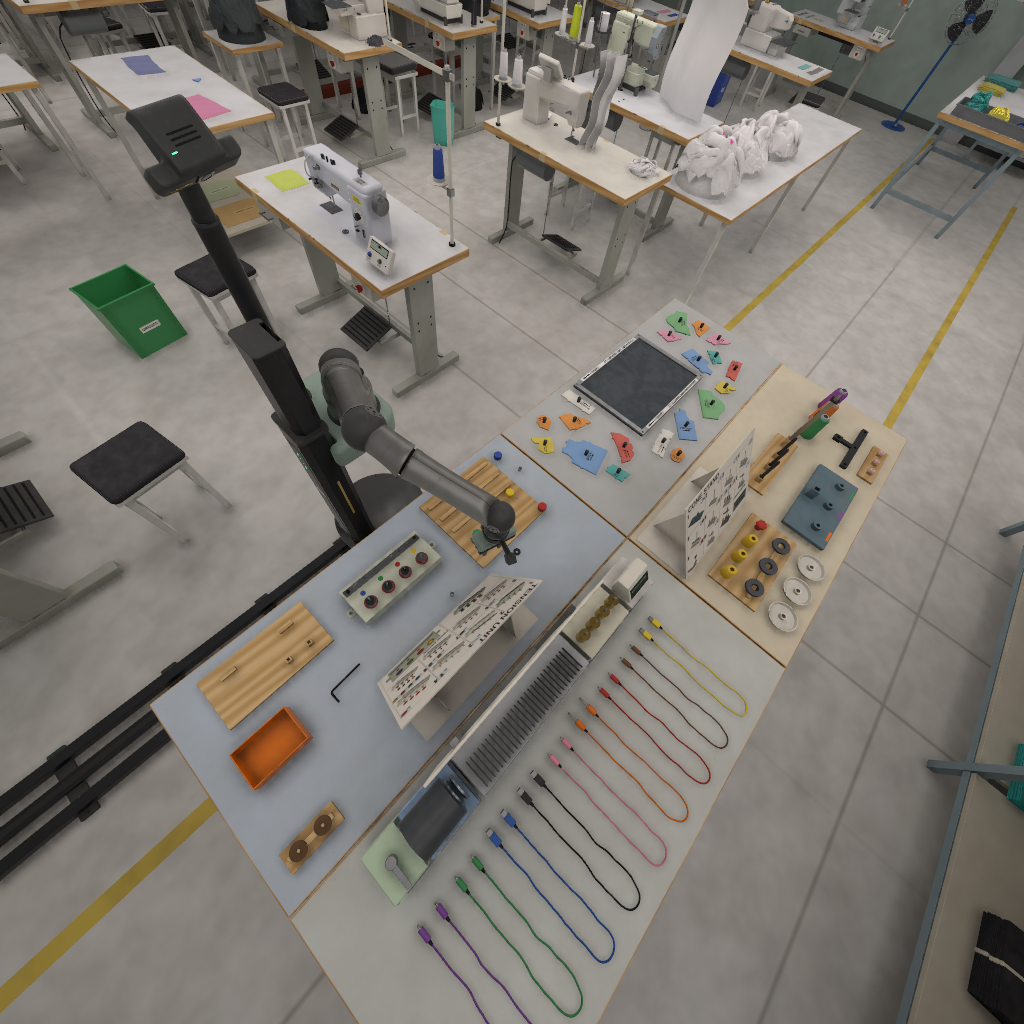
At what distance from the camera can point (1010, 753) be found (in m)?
1.689

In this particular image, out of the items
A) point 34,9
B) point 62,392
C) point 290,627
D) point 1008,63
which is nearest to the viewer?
point 290,627

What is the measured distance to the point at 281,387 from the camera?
3.267 ft

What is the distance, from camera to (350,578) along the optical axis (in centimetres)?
117.0

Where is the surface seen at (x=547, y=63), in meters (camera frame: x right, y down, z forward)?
(0.217, -2.744, 2.477)

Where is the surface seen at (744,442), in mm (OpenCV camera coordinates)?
(705, -211, 1228)

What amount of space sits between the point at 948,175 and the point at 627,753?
319.39 inches

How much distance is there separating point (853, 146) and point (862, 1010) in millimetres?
8081

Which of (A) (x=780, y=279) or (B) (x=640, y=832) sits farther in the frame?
(A) (x=780, y=279)

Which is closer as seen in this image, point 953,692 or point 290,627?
point 290,627

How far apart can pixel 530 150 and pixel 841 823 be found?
156.33 inches

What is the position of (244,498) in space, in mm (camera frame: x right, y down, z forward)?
(-1381, -70, 2091)

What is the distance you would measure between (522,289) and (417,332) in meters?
1.280

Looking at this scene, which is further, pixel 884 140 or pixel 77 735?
pixel 884 140

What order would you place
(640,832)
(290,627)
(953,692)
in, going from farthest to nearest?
(953,692)
(290,627)
(640,832)

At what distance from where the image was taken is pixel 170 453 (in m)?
1.644

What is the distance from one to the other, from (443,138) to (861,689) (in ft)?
18.173

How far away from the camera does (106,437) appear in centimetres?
217.4

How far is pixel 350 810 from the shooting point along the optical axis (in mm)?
923

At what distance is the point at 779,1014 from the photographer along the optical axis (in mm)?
1400

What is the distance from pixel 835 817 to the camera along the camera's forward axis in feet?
5.550

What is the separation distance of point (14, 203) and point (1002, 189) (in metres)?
10.111

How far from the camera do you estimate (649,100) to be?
320.2 centimetres
